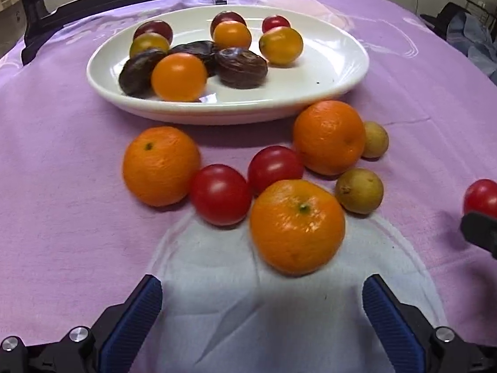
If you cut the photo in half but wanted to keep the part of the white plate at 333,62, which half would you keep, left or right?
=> right
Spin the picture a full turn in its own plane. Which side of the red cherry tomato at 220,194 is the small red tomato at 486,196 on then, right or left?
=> right
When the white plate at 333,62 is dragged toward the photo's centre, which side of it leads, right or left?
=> left
